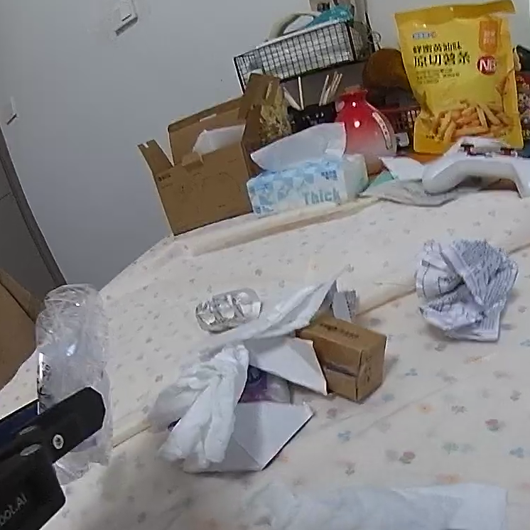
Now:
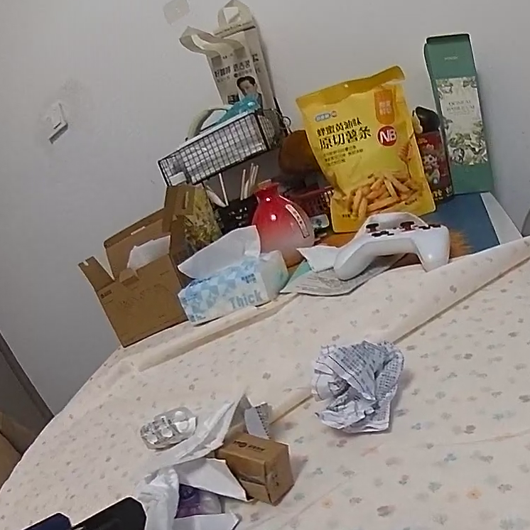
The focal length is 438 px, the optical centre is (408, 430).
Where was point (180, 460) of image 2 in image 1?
[249, 339]
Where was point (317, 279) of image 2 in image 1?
[402, 189]
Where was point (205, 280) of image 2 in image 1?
[279, 171]
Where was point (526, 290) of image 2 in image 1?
out of view
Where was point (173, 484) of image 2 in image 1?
[242, 361]
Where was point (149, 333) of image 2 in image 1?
[206, 222]
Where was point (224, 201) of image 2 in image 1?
[300, 105]
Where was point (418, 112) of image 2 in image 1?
[518, 50]
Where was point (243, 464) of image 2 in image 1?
[332, 350]
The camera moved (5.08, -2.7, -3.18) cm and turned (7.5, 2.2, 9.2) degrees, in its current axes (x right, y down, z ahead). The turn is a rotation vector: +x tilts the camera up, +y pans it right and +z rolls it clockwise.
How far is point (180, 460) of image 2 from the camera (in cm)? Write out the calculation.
Same point in image 1: (249, 339)
Lens distortion: too large to triangulate
Depth by eye ≈ 26.8 cm
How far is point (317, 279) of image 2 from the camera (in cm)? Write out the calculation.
Same point in image 1: (402, 189)
Lens distortion: too large to triangulate
Depth by eye ≈ 55.2 cm
